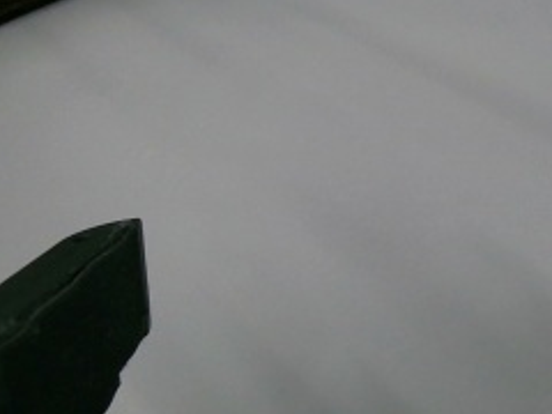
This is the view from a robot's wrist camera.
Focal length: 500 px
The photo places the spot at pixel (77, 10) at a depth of 0.344 m.
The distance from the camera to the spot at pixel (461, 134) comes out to 0.216 m.
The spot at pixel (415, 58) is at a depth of 0.258 m.
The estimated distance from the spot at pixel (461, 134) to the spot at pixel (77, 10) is 0.267 m.
